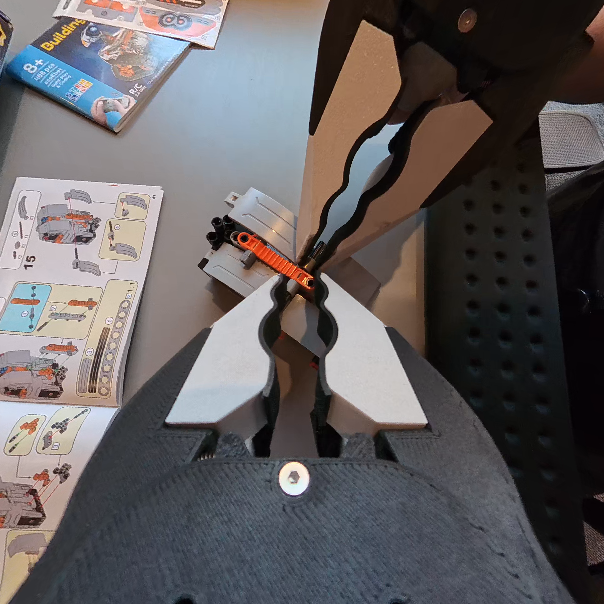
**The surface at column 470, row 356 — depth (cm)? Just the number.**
18.7

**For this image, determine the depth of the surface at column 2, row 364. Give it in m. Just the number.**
0.186

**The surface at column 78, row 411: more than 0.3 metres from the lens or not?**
No

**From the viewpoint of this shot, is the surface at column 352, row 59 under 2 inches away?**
No

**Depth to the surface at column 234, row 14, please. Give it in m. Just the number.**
0.267

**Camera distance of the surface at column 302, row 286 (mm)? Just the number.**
152

